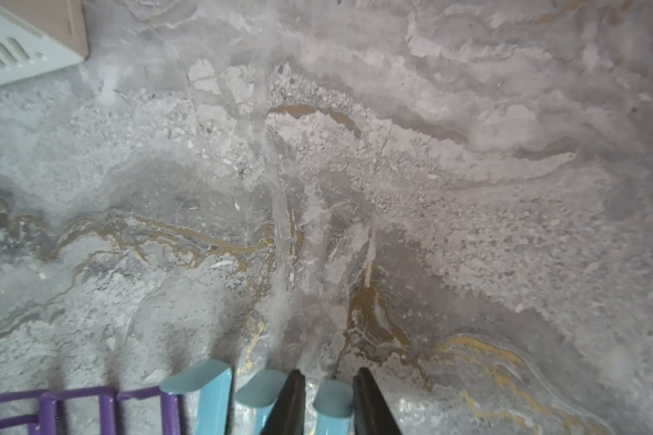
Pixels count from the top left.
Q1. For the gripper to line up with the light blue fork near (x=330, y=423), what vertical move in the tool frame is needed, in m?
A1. Moving 0.029 meters down aligns it.

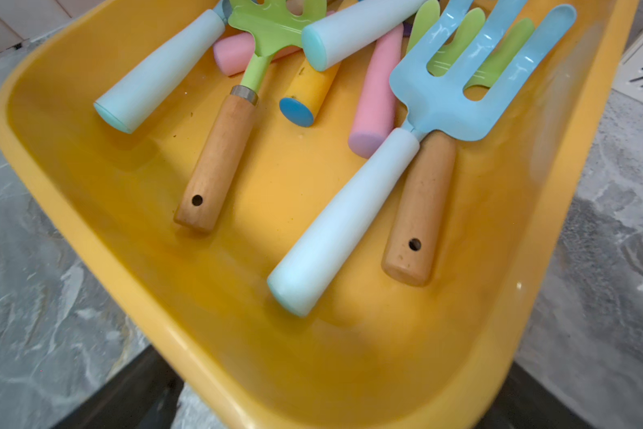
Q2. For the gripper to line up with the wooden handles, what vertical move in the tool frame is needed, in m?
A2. Moving 0.030 meters up aligns it.

